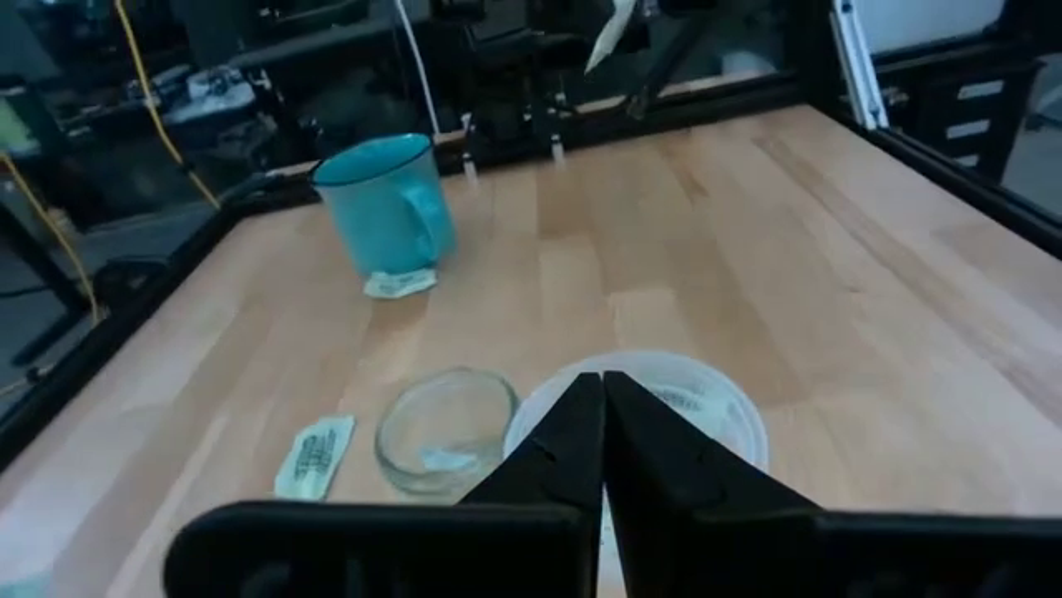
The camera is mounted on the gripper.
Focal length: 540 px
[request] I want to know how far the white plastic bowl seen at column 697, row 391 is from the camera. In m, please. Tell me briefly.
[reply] Looks like 0.250 metres.
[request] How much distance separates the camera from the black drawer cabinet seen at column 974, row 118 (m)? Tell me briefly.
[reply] The depth is 0.627 metres.
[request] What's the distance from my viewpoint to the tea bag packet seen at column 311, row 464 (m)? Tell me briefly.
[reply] About 0.311 metres.
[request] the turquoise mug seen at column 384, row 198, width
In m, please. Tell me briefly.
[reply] Around 0.097 metres, I'd say.
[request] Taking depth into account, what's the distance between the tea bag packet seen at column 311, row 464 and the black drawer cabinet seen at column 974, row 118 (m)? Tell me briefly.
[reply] 0.786 metres or so.
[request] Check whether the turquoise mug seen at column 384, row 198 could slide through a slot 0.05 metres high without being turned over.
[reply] no
